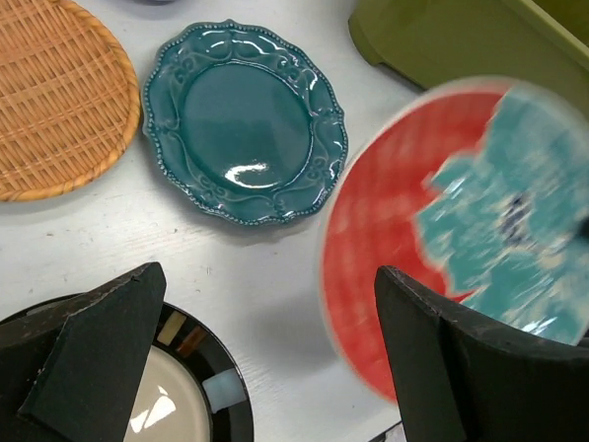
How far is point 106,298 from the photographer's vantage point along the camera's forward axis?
0.102 meters

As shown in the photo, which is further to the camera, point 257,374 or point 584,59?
point 584,59

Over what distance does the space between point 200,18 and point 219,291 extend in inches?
10.68

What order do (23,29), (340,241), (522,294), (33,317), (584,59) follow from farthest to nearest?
(584,59) > (23,29) > (522,294) > (340,241) > (33,317)

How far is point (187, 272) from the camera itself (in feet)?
1.069

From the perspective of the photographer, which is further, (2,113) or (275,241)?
(275,241)

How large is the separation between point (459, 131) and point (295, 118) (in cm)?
19.4

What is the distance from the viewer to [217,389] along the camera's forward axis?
29.7 cm

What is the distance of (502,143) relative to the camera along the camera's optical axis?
0.259 meters

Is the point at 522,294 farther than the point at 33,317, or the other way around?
the point at 522,294

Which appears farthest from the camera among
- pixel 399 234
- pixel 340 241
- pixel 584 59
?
pixel 584 59

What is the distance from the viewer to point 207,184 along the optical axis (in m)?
0.336

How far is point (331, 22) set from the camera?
0.468 meters

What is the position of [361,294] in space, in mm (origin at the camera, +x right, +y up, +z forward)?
(41, -45, 239)

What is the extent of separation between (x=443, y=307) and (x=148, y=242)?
0.270 metres

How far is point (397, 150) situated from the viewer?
0.228 m

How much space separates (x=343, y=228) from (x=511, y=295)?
138 mm

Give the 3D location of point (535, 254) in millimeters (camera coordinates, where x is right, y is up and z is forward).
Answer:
(169, -23, 274)

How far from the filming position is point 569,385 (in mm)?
50

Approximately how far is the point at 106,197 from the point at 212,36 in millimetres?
181

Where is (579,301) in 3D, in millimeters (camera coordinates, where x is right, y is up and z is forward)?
(195, -55, 268)

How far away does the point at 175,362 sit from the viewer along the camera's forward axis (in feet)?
0.962

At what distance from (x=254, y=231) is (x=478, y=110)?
20.8 cm
